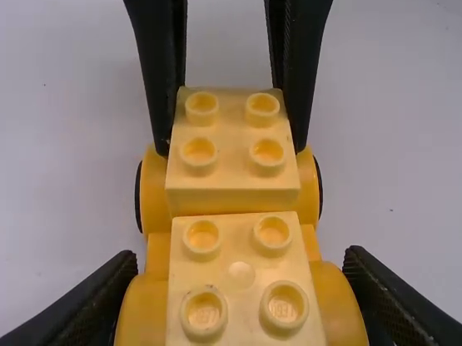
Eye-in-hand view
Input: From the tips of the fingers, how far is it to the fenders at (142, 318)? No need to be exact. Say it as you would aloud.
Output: four centimetres
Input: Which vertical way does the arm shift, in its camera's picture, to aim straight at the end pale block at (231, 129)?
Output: up
